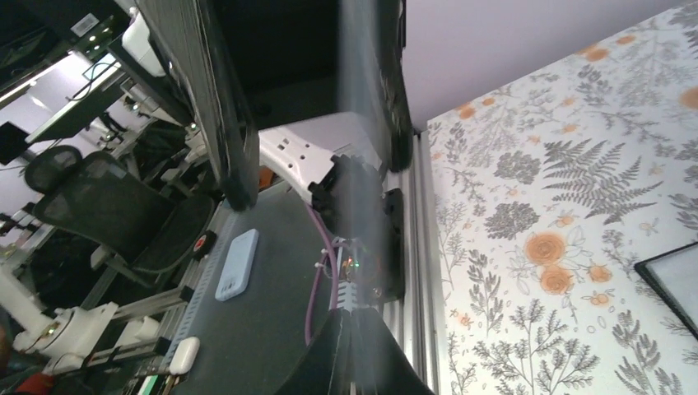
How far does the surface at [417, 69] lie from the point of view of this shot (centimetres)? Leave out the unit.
65.0
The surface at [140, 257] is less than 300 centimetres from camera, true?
Yep
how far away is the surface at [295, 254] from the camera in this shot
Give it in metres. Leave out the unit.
0.640
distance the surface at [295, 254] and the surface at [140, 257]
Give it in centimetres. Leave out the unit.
177.4
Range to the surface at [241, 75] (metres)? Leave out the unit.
0.143
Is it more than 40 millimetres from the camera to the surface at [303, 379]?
Yep
